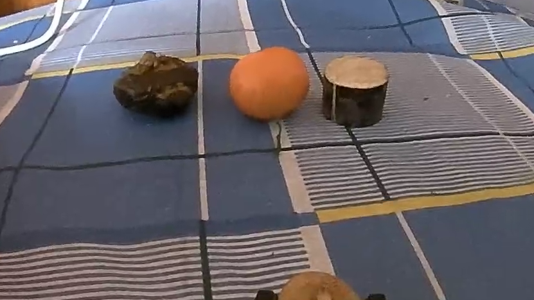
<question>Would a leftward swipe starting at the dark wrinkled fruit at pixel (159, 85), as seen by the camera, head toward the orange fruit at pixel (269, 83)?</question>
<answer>No.</answer>
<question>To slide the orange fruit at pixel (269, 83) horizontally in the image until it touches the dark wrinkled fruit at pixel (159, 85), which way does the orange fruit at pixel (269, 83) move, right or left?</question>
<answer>Left.</answer>
